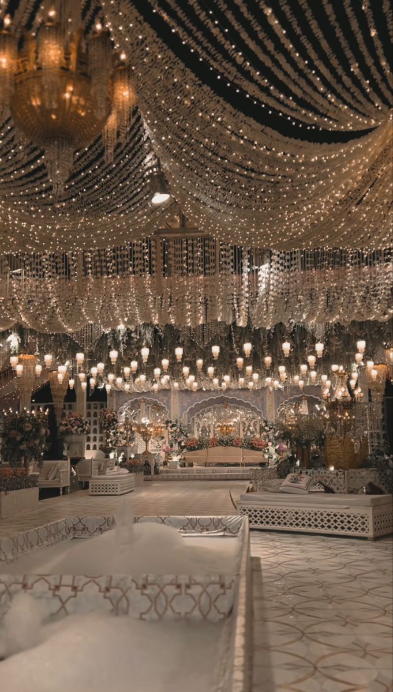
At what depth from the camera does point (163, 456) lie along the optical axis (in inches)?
780

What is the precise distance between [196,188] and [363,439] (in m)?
6.33

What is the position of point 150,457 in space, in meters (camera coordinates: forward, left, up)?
(18.06, 1.43, -3.50)

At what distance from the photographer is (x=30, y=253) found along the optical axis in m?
6.20

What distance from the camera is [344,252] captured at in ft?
21.5

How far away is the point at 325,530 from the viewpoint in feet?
23.9

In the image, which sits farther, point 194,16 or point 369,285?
point 369,285

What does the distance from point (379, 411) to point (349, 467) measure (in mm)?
7562

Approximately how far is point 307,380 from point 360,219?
1322cm

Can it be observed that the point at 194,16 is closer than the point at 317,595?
Yes

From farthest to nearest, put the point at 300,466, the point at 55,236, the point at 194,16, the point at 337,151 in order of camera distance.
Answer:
the point at 300,466, the point at 55,236, the point at 337,151, the point at 194,16

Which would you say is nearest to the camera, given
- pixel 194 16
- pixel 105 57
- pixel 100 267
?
pixel 105 57

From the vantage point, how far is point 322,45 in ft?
9.86

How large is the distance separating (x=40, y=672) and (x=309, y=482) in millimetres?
5956

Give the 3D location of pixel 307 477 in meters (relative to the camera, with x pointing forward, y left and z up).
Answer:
(8.05, -1.55, -1.85)

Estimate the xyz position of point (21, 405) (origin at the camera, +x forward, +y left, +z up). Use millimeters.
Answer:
(16672, 5081, -1713)

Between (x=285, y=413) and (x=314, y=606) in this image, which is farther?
(x=285, y=413)

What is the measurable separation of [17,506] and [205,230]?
6364 millimetres

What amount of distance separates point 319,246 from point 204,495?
26.3 ft

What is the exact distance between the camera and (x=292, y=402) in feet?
65.5

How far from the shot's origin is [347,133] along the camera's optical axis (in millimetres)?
4262

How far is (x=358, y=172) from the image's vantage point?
13.8ft

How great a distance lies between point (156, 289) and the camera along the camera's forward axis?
7102 mm
